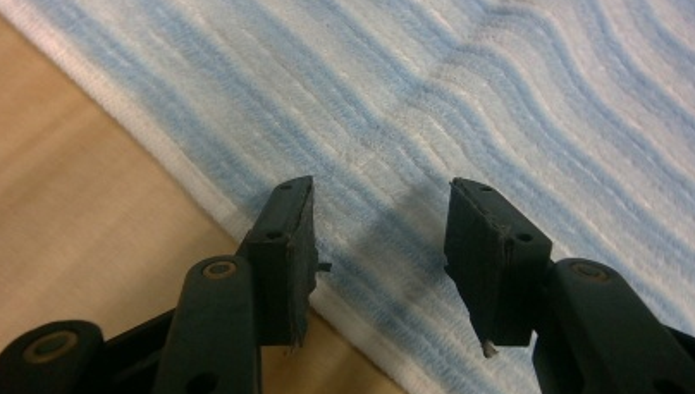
For point (367, 153) and point (456, 227), whose distance to the camera is larger? Use a full sentence.

From the camera's viewpoint, the farther of point (367, 153) and point (456, 227) is point (367, 153).

Could you estimate how far point (477, 178) is from the camera, in mm? Use a full sentence.

Relative to the camera, point (477, 178) sits at a depth of 126 mm.

Could you work out the distance between point (172, 274) and point (367, 153), in mm? Use a full sentence.

Measured point to point, point (172, 274) and point (367, 153) are 70 mm apart.

How far would I have to move to get from point (281, 100) to point (50, 7) in a straight line, in mm? Tell me briefly.

Straight-line distance, point (281, 100) to point (50, 7): 75 mm.

Estimate the distance between the camera and point (50, 7). Give it in mm. Use a full sentence.

The distance from the camera to point (50, 7) comes out to 113 mm.

Determine the distance from point (477, 178) to point (456, 227). Give it in mm. Tell me briefly.

Straight-line distance, point (477, 178) to point (456, 227): 40 mm.

What's the range from the camera to point (281, 100), in mm? Use a full sentence.

As far as I can tell, point (281, 100) is 121 mm from the camera.

Tell me the distance from the viewpoint to point (172, 274). Give it in mm. Tell me briefly.

Measured from the camera, point (172, 274) is 110 mm away.

